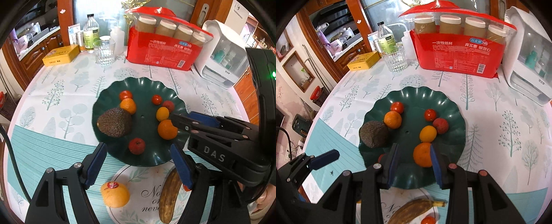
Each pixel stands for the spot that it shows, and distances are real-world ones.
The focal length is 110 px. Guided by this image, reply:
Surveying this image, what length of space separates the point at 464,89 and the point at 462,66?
0.080 meters

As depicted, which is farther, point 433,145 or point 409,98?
point 409,98

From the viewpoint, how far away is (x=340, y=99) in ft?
1.220

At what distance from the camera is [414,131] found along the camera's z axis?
0.231 metres

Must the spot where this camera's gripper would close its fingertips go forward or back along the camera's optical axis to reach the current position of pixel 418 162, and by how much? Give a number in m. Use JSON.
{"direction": "forward", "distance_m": 0.045}

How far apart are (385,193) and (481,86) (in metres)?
0.384

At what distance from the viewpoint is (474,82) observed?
27.9cm

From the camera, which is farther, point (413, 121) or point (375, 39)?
point (375, 39)

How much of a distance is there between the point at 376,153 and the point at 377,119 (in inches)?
3.40

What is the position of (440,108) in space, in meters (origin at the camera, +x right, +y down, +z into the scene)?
(0.062, -0.024, 0.240)

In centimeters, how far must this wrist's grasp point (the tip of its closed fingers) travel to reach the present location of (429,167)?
8.5

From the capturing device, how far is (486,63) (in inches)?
9.02

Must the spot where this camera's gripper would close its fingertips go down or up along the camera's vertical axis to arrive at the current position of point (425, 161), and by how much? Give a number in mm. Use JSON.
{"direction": "down", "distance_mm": 36}

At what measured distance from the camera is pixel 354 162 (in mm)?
225

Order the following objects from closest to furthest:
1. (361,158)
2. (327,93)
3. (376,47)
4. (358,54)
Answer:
(361,158) → (376,47) → (327,93) → (358,54)

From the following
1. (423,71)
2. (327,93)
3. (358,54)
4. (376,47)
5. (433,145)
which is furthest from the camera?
(358,54)

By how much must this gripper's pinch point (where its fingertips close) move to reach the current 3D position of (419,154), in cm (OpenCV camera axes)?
(0.8, 2.5, 4.6)

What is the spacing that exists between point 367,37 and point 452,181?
0.704 meters

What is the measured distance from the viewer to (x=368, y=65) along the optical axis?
42.3 centimetres

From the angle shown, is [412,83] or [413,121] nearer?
[413,121]

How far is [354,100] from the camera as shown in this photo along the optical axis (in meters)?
0.339

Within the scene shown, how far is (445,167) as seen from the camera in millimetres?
78

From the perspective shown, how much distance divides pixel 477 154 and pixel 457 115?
0.315ft

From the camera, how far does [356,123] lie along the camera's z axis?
284 millimetres

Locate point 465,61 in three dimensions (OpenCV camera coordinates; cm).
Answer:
(15.2, -17.1, 25.5)

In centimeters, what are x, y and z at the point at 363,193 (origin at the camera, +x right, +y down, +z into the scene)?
(-3.2, 4.6, 4.8)

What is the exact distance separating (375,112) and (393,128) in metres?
0.079
